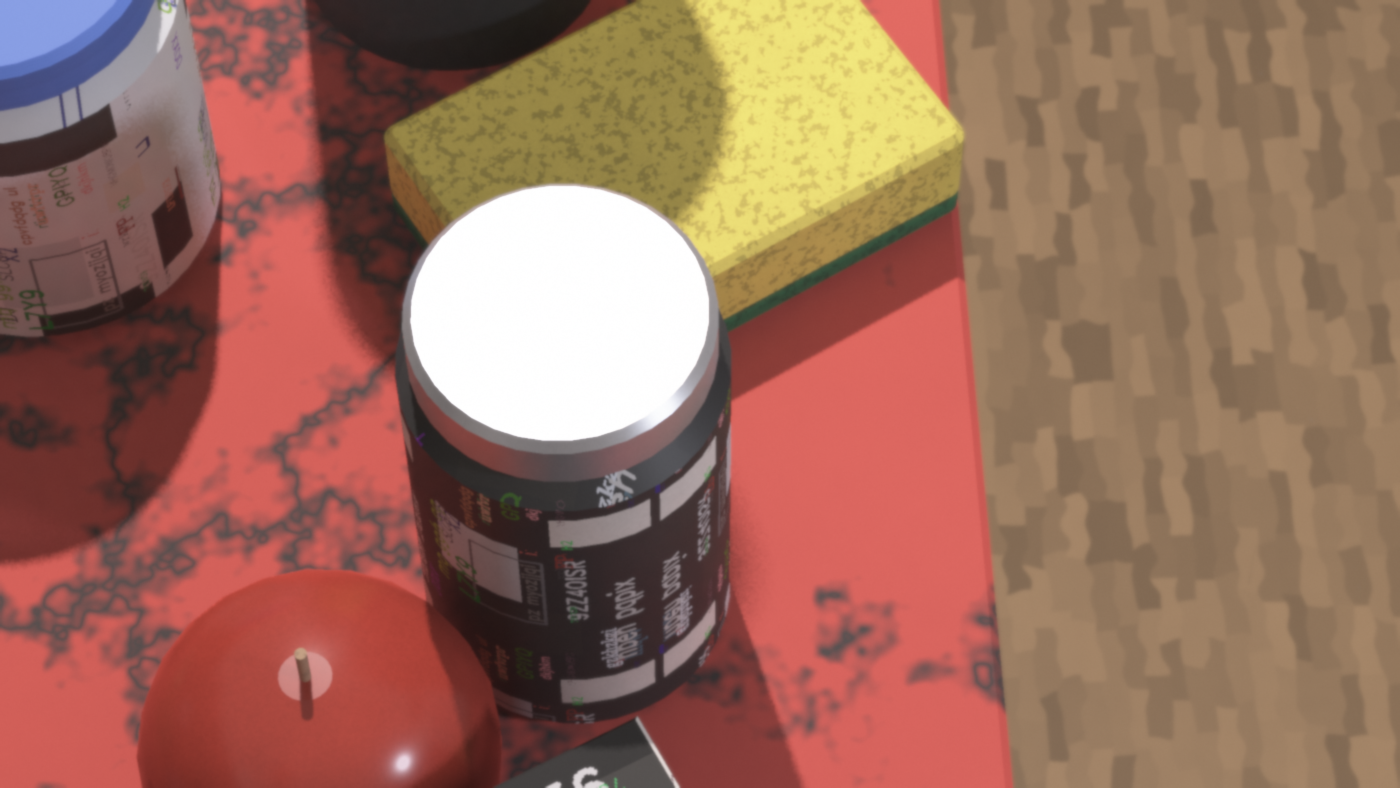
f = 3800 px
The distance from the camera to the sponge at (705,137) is 87 cm.
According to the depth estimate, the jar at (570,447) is 73 cm from the camera.
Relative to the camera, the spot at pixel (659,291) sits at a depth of 74 cm.
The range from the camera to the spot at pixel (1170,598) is 177 cm.
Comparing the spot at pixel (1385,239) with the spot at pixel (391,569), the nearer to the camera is the spot at pixel (391,569).
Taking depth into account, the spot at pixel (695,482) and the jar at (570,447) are 4 cm apart.
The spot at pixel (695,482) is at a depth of 76 cm.
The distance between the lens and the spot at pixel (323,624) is 77 cm.
